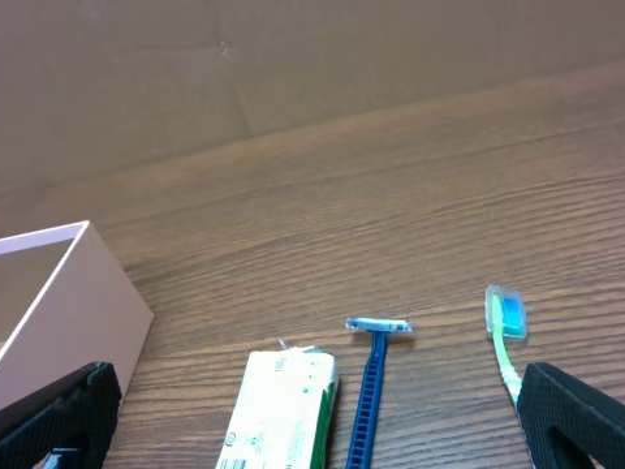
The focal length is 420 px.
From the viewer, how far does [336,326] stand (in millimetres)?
312

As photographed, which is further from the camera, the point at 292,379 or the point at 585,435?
the point at 292,379

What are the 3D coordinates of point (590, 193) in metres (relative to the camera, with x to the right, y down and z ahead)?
(0.241, -0.036, 0.363)

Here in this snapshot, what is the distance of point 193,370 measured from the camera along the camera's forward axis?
30.8 cm

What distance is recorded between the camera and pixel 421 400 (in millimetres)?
252

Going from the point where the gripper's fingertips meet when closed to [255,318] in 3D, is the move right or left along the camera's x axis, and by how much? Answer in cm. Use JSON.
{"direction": "left", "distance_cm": 4.5}

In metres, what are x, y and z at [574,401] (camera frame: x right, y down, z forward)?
(0.046, 0.029, 0.073)

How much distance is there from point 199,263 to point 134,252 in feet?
0.303

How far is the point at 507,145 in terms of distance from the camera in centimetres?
45.4

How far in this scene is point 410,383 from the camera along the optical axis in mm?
262

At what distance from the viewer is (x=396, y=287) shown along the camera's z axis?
328 millimetres

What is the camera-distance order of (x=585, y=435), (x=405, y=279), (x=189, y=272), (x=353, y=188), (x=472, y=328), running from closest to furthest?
(x=585, y=435) < (x=472, y=328) < (x=405, y=279) < (x=189, y=272) < (x=353, y=188)

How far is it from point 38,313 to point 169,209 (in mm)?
283

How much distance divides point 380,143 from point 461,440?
0.365m

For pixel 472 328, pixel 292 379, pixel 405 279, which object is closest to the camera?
pixel 292 379

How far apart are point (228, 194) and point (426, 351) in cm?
31.2

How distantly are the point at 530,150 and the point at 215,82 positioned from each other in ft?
1.313

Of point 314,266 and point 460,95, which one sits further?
point 460,95

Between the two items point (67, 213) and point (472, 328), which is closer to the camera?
point (472, 328)

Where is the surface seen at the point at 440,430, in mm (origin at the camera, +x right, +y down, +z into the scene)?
(72, 110, 236)

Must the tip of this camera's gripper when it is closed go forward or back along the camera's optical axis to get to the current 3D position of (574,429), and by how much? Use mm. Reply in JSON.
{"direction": "back", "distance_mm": 21}

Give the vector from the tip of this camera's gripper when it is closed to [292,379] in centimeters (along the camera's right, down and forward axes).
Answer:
(-1.2, 5.1, 15.5)

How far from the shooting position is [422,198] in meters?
0.411

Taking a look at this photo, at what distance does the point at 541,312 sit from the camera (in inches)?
11.09

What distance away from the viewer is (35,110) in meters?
0.581

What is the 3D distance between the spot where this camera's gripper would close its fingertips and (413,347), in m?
0.204

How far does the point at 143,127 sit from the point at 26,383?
45.9 cm
